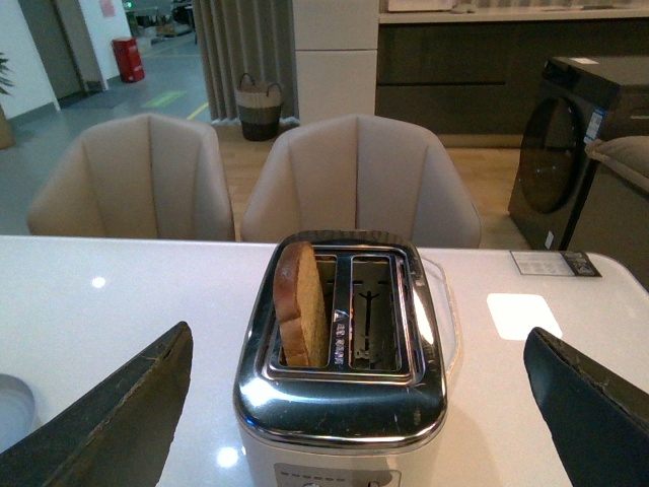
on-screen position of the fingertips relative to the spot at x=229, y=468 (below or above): above
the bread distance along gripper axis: 17.1 centimetres
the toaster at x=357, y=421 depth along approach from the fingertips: 9.5 centimetres
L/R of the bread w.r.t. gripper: left
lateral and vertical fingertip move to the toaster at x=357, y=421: right: 1.3 centimetres, then down: 16.0 centimetres
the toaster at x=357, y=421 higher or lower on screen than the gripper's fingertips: lower
